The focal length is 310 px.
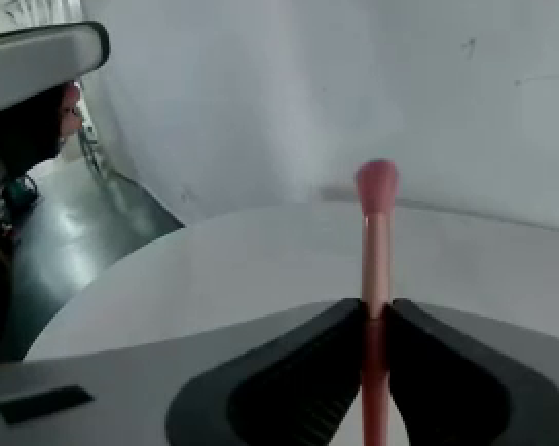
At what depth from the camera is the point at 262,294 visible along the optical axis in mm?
366

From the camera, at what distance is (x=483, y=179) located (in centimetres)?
32.4

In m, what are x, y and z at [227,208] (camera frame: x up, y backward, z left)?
(0.048, -1.133, 0.183)

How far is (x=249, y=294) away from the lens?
14.60 inches

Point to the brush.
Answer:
[373, 235]

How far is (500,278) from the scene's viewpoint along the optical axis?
10.86 inches

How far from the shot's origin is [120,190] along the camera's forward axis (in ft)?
8.911

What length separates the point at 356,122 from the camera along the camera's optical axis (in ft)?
1.455

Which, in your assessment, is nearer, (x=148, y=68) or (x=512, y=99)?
(x=512, y=99)

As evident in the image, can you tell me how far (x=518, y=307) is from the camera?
0.246 m

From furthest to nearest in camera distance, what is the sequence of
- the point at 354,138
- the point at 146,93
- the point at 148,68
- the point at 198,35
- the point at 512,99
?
the point at 146,93
the point at 148,68
the point at 198,35
the point at 354,138
the point at 512,99

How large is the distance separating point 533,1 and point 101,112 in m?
3.183

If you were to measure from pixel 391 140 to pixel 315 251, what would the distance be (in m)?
0.188

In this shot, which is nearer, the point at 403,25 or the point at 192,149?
the point at 403,25

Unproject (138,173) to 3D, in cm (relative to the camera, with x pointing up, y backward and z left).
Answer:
(34.4, -243.8, 109.5)

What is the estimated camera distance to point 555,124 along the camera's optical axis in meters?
0.219

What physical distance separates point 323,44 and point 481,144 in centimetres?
27.2

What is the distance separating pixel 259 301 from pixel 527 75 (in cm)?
37.5
